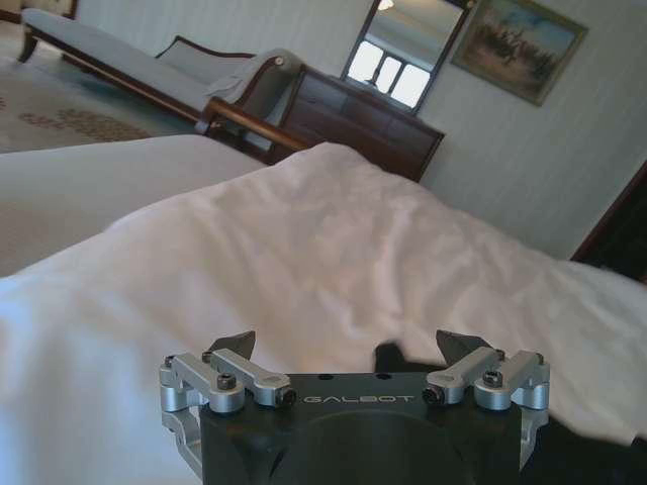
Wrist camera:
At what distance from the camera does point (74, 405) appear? 0.185 m.
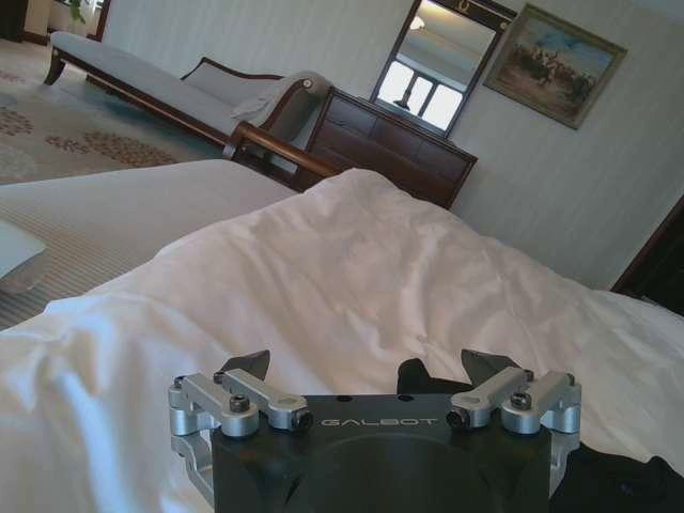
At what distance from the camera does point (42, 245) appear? 0.511 m.
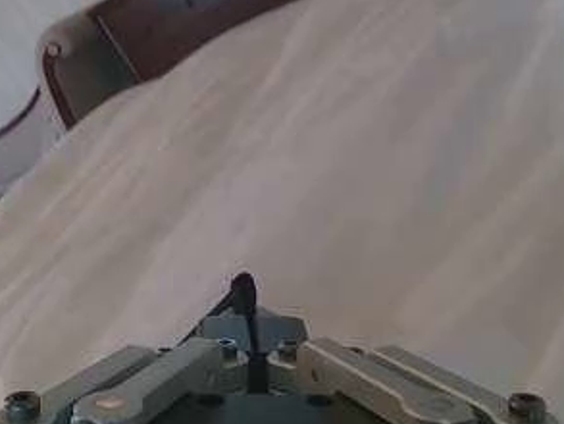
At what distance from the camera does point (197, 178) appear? 0.619 m.
